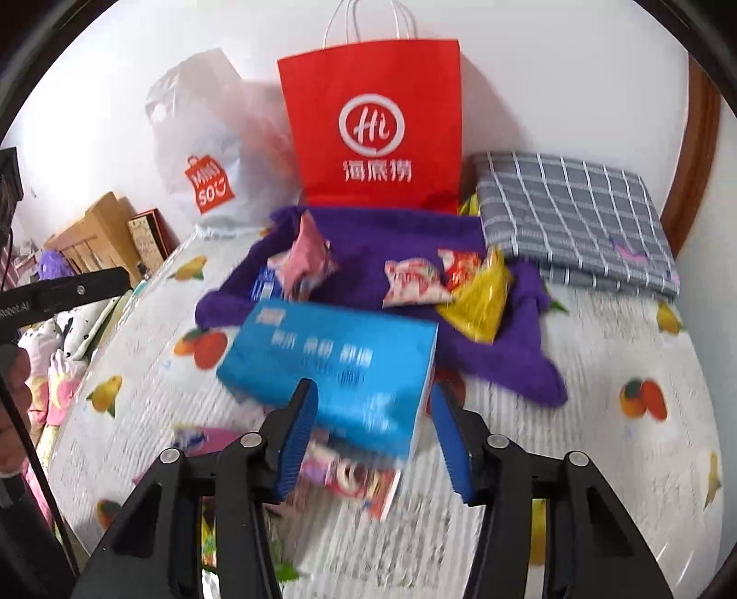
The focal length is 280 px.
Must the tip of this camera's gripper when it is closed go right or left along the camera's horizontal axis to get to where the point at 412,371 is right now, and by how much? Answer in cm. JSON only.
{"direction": "right", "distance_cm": 2.3}

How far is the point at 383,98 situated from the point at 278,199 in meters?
0.223

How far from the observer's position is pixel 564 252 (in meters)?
0.263

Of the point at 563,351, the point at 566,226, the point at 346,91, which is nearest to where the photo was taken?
the point at 563,351

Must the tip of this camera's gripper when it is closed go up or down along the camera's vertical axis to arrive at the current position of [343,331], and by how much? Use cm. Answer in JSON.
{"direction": "up", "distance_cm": 2.3}

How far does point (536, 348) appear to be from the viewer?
201mm

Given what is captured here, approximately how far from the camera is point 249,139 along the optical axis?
0.321 meters

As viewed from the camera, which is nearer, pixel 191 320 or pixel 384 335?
pixel 384 335

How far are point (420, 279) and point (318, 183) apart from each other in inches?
8.71

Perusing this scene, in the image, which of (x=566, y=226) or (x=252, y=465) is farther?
(x=566, y=226)

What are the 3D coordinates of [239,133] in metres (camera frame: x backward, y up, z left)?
(-0.304, 0.250, 0.188)

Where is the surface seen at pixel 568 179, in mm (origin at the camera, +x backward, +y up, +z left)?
(-333, 209, -304)

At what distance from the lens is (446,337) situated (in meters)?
0.220

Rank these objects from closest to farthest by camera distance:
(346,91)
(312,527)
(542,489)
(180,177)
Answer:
1. (542,489)
2. (312,527)
3. (346,91)
4. (180,177)

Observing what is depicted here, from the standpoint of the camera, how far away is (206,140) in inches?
11.58

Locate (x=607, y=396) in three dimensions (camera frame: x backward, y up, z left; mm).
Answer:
(-194, -79, -222)

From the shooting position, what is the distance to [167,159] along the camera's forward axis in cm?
32.5

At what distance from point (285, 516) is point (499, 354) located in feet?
0.676

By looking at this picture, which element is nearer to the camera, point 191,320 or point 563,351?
point 563,351

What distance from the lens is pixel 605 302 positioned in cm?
27.2

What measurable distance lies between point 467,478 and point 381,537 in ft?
0.452

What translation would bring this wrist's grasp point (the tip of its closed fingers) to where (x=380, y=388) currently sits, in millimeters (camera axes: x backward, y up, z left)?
(-41, -10, -3)

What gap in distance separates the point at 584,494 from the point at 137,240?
1029 mm

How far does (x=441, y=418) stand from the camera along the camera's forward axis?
0.101 meters

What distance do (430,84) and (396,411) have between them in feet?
1.098

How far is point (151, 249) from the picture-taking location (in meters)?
0.649

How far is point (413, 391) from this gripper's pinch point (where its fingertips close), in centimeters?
4.7
